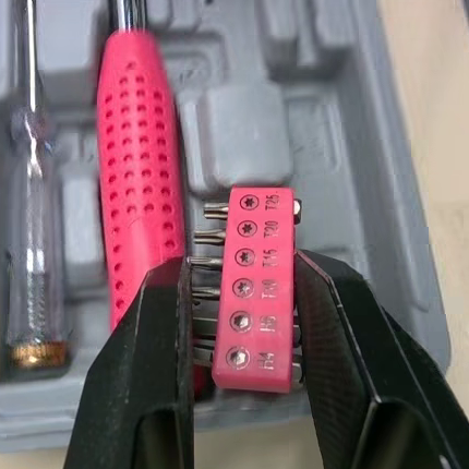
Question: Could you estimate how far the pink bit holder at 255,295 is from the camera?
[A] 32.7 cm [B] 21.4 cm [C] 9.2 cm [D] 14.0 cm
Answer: C

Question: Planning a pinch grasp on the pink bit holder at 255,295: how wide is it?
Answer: 1.6 cm

